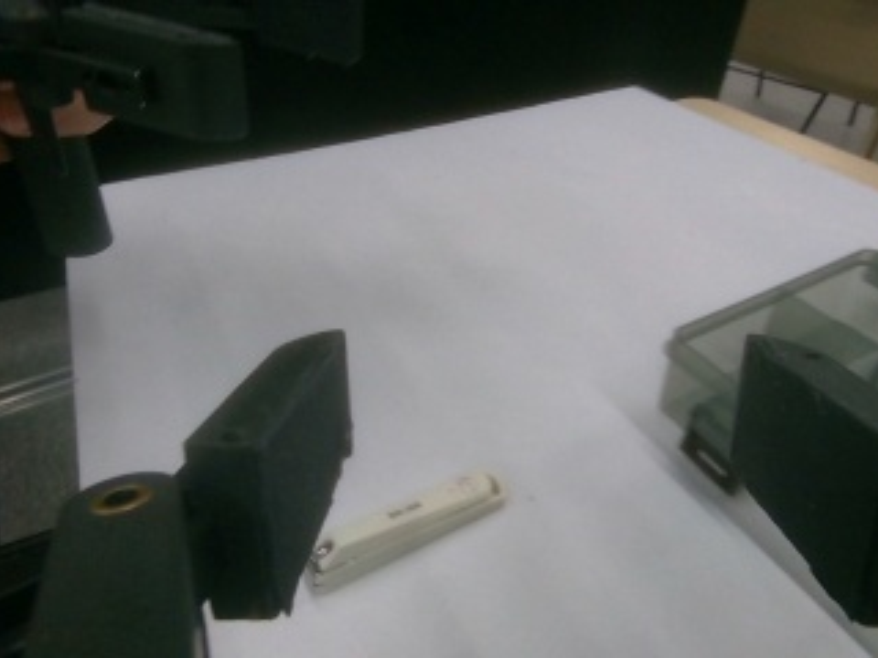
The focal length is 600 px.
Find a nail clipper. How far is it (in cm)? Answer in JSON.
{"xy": [404, 527], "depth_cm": 20.6}
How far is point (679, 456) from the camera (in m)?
0.232
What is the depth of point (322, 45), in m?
0.207
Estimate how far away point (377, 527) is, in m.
0.205
